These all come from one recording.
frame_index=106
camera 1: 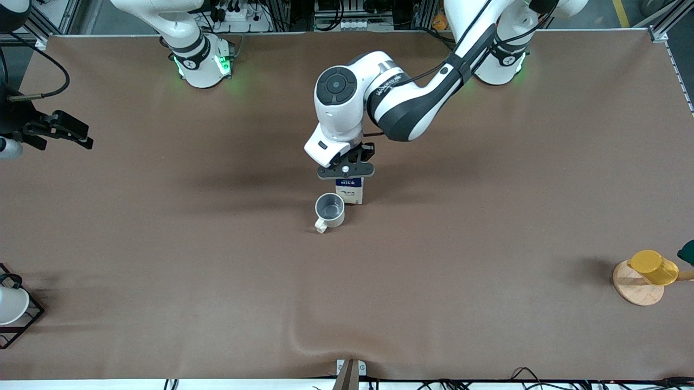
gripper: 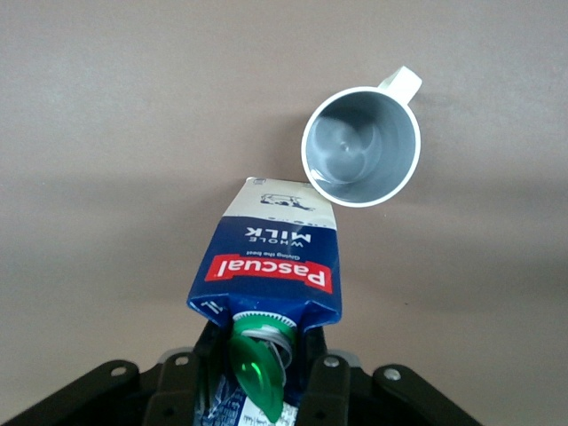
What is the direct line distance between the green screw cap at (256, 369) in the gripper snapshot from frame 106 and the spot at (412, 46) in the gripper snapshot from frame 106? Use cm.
roughly 30.4 cm
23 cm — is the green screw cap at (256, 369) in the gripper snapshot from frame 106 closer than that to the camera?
yes
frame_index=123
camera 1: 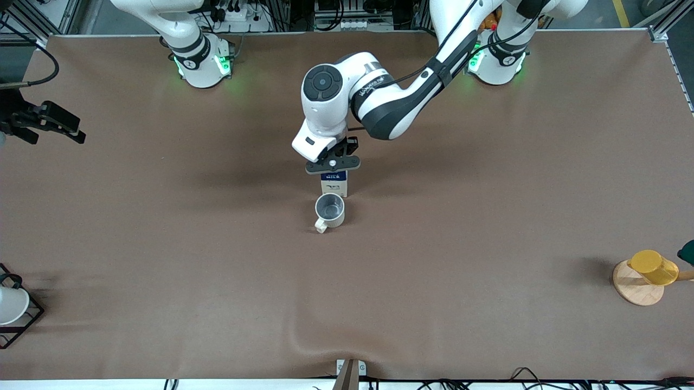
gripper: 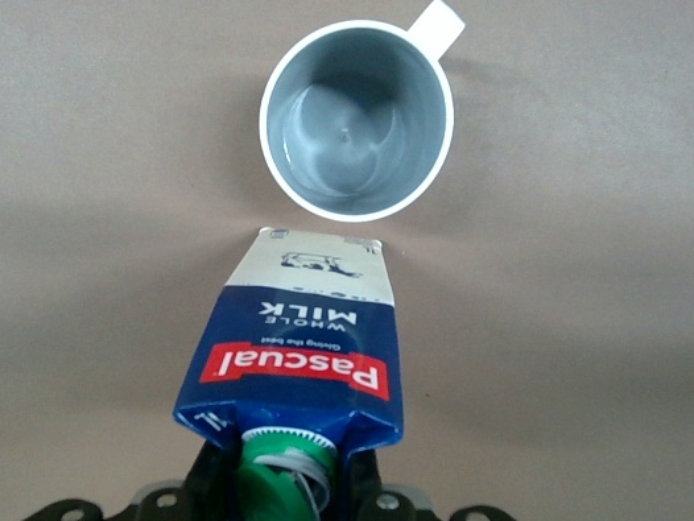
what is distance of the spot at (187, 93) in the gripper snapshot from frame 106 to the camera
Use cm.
roughly 32.6 cm
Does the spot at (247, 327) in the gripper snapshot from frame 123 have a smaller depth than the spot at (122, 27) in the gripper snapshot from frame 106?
yes
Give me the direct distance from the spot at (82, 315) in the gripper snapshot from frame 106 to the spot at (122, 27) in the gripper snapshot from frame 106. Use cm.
roughly 30.4 cm
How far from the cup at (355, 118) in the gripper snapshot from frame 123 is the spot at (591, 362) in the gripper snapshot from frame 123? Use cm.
roughly 22.3 cm
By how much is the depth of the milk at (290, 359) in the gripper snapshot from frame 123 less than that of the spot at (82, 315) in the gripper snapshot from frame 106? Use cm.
23.0 cm
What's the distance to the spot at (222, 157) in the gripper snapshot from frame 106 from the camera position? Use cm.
roughly 33.7 cm
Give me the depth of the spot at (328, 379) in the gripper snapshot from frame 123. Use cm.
roughly 14.5 cm
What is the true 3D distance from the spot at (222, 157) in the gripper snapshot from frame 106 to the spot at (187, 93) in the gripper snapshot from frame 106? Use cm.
roughly 6.8 cm
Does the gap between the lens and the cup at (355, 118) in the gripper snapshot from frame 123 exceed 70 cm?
no
